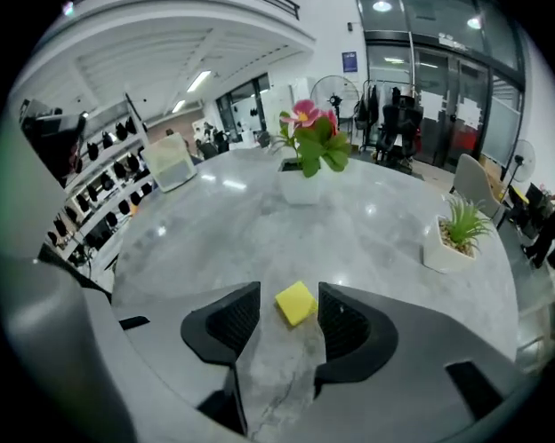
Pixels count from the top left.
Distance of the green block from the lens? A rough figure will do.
I don't see the green block anywhere in the frame.

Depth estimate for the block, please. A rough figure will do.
Close to 11 cm.

